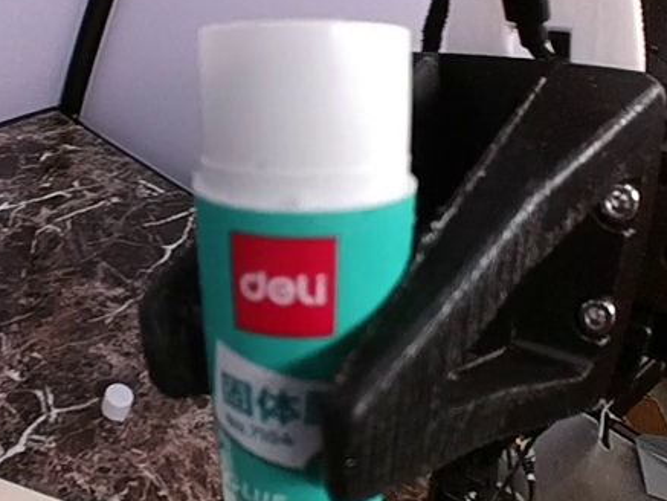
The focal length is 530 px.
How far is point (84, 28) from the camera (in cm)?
74.7
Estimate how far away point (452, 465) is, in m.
0.502
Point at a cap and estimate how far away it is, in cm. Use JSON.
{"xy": [306, 98], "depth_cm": 4.5}
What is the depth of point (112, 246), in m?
0.572
